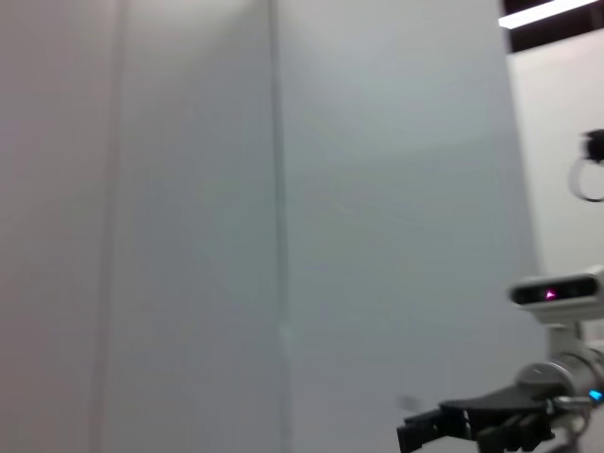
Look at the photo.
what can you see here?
a pale panelled wall, part of a robot arm with a black gripper and a camera-like unit, and a strip light up top.

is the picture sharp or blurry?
a bit blurry

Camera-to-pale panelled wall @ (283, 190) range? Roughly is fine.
approx. 99 centimeters

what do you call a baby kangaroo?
a joey

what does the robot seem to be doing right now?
no clear task is visible, the view is mostly just a blank wall with a robot arm at the side.

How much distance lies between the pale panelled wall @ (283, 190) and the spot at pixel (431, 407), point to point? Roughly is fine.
approx. 42 centimeters

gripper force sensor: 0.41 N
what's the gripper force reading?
0.41 N

